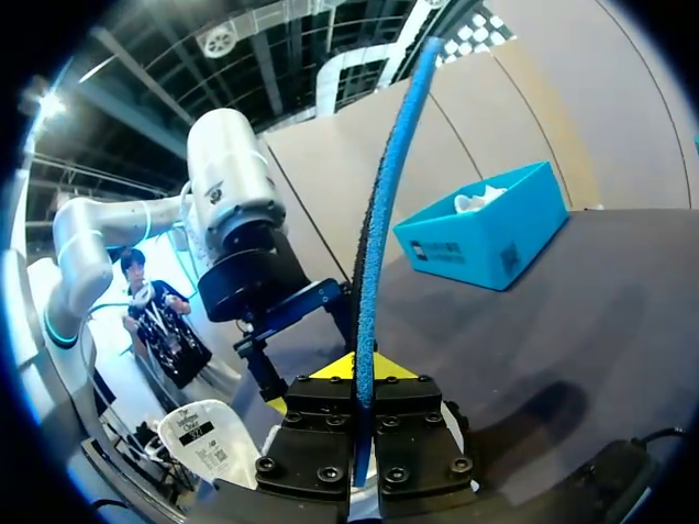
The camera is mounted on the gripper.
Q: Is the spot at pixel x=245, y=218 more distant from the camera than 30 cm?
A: no
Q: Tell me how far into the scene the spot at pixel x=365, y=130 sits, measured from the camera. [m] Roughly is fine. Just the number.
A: 1.69
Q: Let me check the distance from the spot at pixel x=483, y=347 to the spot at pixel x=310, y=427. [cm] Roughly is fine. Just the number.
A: 26
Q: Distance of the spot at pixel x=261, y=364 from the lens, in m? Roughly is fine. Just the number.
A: 0.20
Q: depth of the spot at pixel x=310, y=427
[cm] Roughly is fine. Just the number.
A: 6
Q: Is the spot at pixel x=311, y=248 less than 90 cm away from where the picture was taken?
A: no
